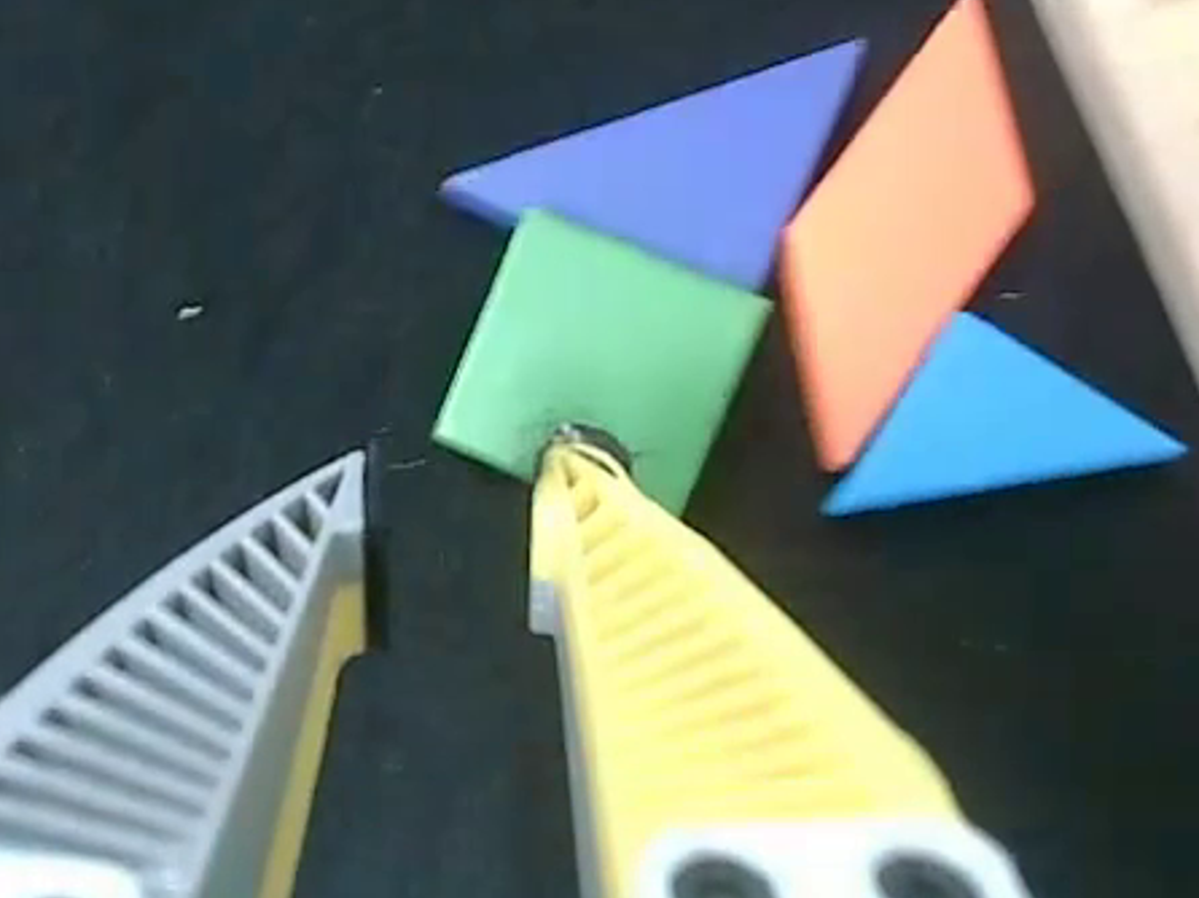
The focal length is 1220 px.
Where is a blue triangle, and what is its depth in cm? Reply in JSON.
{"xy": [979, 428], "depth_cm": 16.0}
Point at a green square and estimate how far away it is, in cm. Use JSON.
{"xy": [606, 361], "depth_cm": 15.9}
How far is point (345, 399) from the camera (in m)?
0.17
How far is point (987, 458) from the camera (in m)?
0.16
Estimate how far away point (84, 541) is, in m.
0.17
